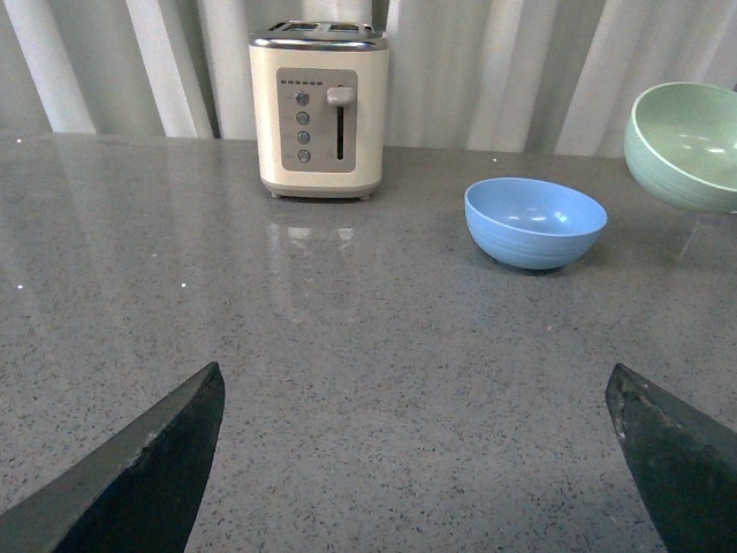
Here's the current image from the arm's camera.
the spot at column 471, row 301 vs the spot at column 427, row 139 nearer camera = the spot at column 471, row 301
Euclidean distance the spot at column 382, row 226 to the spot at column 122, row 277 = 10.6 inches
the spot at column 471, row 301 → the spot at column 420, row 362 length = 3.7 inches
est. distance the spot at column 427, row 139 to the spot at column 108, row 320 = 23.3 inches
